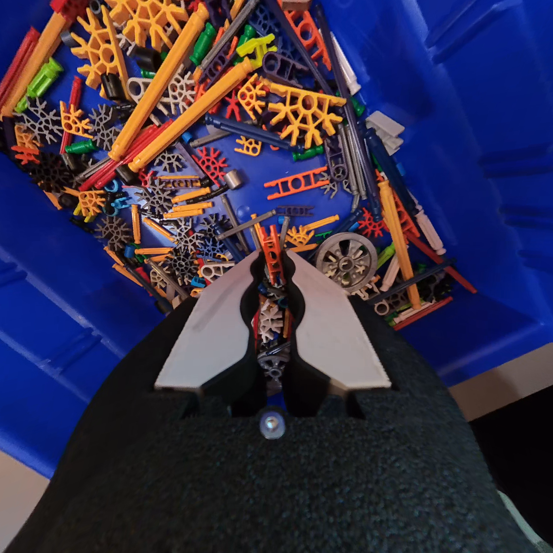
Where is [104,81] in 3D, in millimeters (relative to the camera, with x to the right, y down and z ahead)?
(-86, -98, 116)

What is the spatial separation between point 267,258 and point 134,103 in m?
0.11

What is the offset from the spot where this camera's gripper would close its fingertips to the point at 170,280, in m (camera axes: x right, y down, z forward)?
(-0.074, 0.018, 0.010)

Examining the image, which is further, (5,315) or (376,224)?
(376,224)

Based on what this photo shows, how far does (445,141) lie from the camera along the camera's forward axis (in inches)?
3.89

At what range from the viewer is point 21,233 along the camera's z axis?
124mm

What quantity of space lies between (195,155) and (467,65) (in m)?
0.13

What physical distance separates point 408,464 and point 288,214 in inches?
4.97

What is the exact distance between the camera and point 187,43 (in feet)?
0.37

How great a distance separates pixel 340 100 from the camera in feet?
0.37

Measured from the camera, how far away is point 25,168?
0.463 ft

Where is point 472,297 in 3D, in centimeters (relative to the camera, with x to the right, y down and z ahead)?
(12.6, 1.3, 15.0)

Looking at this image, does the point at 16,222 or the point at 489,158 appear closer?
the point at 489,158

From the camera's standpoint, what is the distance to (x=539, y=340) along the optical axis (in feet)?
0.39

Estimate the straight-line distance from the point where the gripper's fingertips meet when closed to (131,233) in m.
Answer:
0.10

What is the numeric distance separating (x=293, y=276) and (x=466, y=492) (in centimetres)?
8.1

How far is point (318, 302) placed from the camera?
92mm

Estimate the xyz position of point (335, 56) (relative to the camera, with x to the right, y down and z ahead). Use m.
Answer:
(0.028, -0.106, 0.112)

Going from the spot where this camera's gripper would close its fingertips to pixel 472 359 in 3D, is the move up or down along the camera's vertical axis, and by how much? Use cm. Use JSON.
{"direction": "down", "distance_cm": 6.1}

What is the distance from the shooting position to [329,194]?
0.14m

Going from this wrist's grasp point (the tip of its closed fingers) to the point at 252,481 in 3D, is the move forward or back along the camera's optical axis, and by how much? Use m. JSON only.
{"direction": "back", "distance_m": 0.108}

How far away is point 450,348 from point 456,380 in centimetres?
1.7

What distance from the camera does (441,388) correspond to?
0.06 metres

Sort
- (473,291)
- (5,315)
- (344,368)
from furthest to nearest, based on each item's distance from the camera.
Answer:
(473,291), (5,315), (344,368)

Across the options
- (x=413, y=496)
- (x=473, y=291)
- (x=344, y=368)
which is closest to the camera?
(x=413, y=496)

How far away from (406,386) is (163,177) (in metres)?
0.16

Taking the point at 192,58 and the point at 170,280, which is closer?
the point at 192,58
